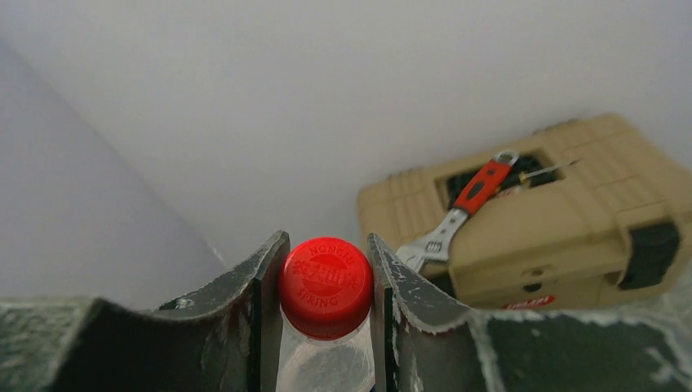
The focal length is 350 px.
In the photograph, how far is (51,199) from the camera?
0.445 m

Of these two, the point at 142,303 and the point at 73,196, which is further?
the point at 142,303

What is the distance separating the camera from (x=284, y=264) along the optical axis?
11.8 centimetres

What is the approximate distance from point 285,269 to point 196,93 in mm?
488

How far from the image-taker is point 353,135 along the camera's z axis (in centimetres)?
57.7

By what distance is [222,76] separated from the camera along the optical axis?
0.505m

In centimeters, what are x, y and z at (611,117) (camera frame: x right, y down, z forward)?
(40.3, -12.3, 52.7)

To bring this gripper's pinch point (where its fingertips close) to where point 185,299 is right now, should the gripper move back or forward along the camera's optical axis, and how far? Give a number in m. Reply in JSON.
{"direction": "back", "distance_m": 0.069}

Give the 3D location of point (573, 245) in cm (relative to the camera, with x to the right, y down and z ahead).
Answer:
(28.1, 5.8, 43.1)

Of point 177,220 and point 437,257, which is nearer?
point 437,257

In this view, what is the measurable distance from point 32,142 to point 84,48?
14.2 centimetres

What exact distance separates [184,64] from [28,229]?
0.916ft

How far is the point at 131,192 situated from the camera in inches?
22.85

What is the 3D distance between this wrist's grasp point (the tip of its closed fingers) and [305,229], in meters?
0.580

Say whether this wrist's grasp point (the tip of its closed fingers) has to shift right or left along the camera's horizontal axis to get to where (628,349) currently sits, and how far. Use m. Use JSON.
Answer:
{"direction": "right", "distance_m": 0.032}

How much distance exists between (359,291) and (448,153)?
53.5 centimetres

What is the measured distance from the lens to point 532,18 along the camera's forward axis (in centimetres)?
46.3

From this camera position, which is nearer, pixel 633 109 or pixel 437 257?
pixel 437 257

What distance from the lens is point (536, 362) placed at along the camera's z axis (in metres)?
0.031

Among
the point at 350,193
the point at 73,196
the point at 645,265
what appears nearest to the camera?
the point at 645,265

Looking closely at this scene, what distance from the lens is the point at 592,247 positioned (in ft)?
1.398

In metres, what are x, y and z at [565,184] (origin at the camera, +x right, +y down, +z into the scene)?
(0.296, -0.019, 0.470)

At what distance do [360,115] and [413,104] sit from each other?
0.273ft

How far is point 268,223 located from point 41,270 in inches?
14.24

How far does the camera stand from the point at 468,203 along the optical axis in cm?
48.0

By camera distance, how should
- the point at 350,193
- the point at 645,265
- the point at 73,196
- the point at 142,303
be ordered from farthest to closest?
the point at 350,193, the point at 142,303, the point at 73,196, the point at 645,265

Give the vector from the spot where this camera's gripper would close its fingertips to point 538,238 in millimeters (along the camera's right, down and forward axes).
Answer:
(248, 32, 287)
